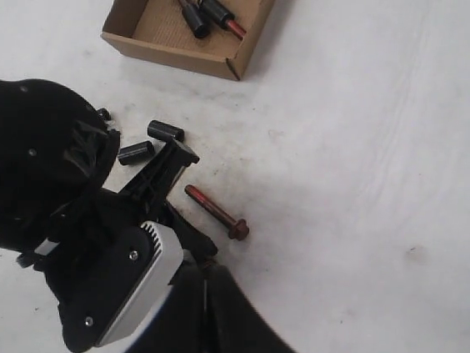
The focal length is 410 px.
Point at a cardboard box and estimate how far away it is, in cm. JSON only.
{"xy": [171, 51], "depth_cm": 38.7}
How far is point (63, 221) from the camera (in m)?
0.212
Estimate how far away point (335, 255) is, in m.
0.324
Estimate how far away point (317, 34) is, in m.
0.381
